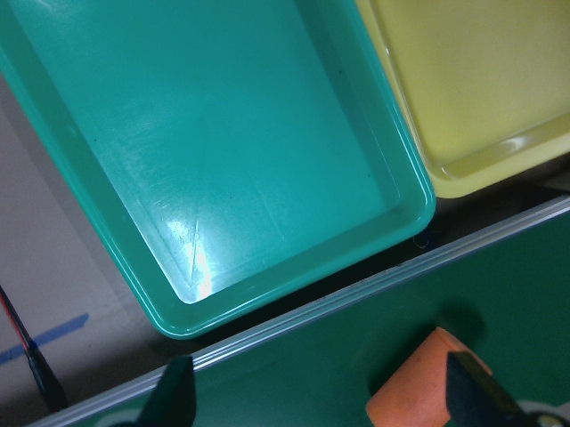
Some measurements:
From the viewpoint of this photo, the surface at (93, 16) is 30.9 cm away.
The depth at the surface at (334, 157) is 33.6 cm.
The estimated depth of the surface at (71, 294) from the camera is 35.5 cm.
The image puts the surface at (123, 140) at a depth of 32.9 cm.
The surface at (8, 201) is at a depth of 33.6 cm.
Relative to the camera, the surface at (225, 193) sits at a depth of 34.1 cm.
The distance between the lens and the surface at (30, 189) is 33.5 cm.
